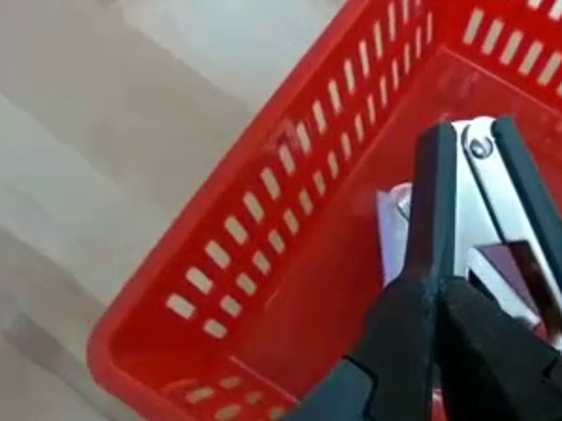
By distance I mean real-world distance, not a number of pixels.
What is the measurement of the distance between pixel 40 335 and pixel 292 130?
0.096 m

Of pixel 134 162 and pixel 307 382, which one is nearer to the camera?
pixel 307 382

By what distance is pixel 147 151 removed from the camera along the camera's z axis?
8.00 inches

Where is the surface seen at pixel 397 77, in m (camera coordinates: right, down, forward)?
(0.036, -0.041, 0.186)

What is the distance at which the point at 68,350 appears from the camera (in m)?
0.185

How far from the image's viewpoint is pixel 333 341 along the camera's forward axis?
0.177 m

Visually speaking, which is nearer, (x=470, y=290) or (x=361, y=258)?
(x=470, y=290)

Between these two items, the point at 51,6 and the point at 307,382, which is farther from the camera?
the point at 51,6

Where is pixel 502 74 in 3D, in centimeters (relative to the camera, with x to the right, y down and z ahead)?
(7.4, -4.6, 19.5)

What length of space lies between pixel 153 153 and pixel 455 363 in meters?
0.140

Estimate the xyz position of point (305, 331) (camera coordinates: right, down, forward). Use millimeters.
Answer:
(8, 35, 179)

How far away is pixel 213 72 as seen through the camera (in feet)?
0.694

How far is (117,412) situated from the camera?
0.178 meters

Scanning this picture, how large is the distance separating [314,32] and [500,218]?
0.114 meters

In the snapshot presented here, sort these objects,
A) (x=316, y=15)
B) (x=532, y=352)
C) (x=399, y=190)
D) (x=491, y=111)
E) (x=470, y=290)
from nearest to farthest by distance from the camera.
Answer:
(x=532, y=352) → (x=470, y=290) → (x=399, y=190) → (x=491, y=111) → (x=316, y=15)

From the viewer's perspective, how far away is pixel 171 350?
0.154 meters

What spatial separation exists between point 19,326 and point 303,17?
13.2 centimetres

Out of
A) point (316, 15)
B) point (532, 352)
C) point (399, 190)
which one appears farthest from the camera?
point (316, 15)

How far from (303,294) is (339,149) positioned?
0.143ft

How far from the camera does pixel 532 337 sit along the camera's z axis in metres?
0.077

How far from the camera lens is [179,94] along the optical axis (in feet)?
0.686

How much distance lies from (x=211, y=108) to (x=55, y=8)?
66 millimetres

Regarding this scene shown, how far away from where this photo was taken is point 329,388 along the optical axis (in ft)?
0.225
